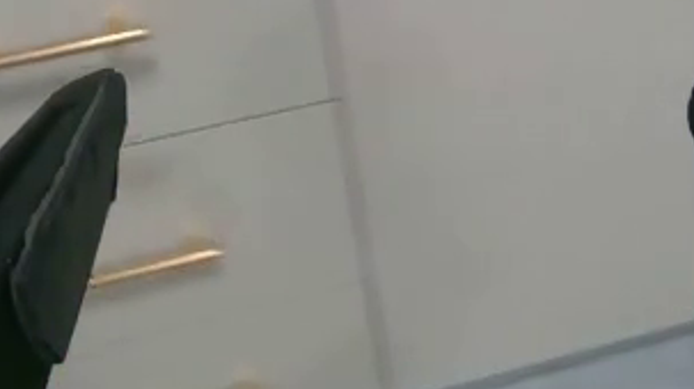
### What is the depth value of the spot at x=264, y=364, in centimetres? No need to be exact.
About 84cm from the camera.

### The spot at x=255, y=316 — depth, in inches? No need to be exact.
31in.

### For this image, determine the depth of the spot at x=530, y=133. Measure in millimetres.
The depth is 730mm.

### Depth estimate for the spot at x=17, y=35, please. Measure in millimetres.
It's roughly 538mm from the lens.

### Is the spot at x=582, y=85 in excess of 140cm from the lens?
nope

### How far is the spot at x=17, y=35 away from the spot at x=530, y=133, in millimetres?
approx 465mm

